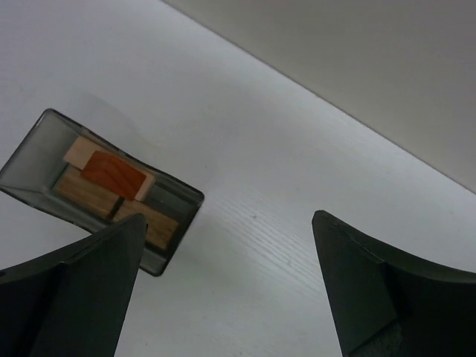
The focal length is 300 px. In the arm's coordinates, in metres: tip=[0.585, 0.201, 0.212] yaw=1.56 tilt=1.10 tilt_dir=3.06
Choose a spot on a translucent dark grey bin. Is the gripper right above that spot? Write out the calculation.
Translucent dark grey bin: at (30, 174)
Spot straight below the gripper: (214, 234)
Gap right in the image ≈ -0.197 m
Gap up in the image ≈ 0.063 m
Image right, in the arm's axes = (cos(yaw), sin(yaw)) = (cos(1.56), sin(1.56)) = (0.011, 1.000)
Image up, in the arm's axes = (-sin(yaw), cos(yaw)) = (-1.000, 0.011)
Move = gap right × image right + gap up × image up = -0.197 × (0.011, 1.000) + 0.063 × (-1.000, 0.011) = (-0.065, -0.196) m
Target = tip + move = (0.585, 0.201) + (-0.065, -0.196) = (0.520, 0.005) m
Length of the move = √((-0.065)² + (-0.196)²) = 0.206 m
Lined up (within 0.02 m)? 0.206 ≥ 0.02, so no
